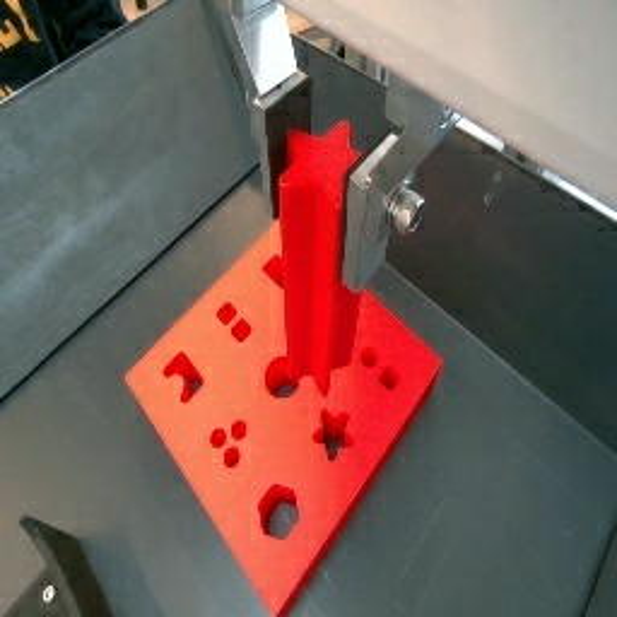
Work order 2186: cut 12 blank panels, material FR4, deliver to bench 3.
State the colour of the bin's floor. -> Dark grey
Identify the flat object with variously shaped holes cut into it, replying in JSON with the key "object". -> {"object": "shape-sorting board"}
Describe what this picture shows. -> A metal gripper holds a red star-shaped peg above a red board with variously shaped holes, inside a dark grey bin.
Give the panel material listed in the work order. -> FR4
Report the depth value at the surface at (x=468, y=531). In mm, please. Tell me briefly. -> Looks like 346 mm.
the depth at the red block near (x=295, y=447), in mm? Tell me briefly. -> I'd estimate 341 mm.
